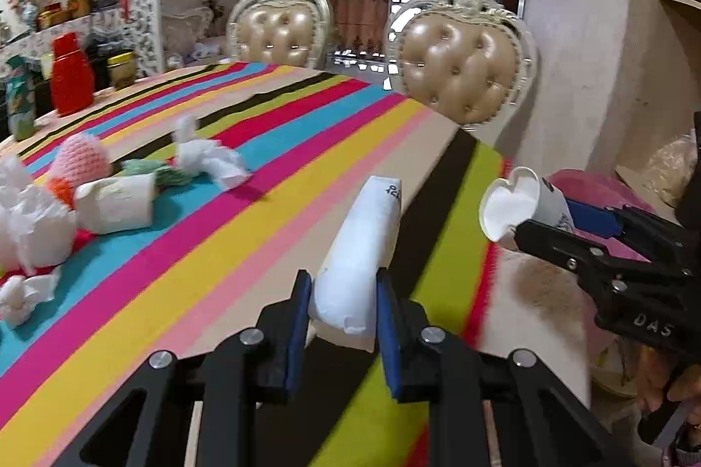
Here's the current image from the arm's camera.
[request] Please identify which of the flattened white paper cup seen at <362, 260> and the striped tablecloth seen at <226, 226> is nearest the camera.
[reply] The flattened white paper cup.
